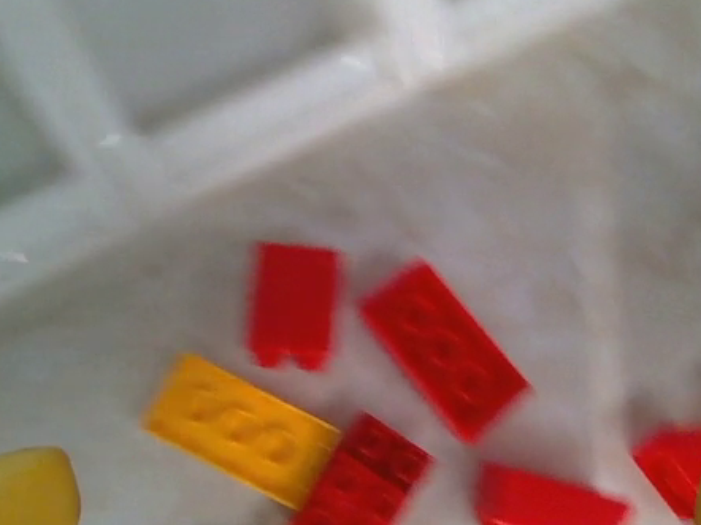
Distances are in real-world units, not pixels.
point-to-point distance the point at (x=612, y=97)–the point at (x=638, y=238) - 0.068 meters.
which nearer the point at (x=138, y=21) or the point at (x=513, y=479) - The point at (x=513, y=479).
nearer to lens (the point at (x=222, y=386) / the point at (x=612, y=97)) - The point at (x=222, y=386).
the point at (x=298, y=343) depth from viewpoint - 0.217 meters.
